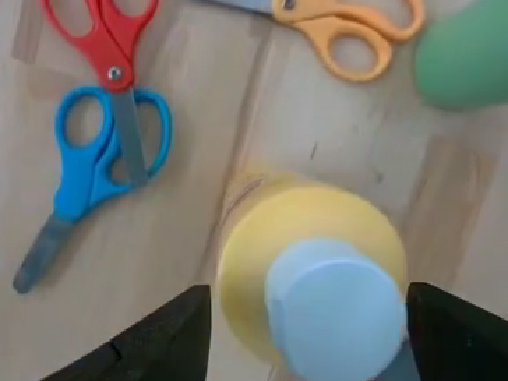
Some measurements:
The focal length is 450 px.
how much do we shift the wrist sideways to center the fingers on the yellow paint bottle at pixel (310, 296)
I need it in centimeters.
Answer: left 0.2 centimeters
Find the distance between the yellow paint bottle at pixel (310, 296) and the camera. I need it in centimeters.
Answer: roughly 8.7 centimeters
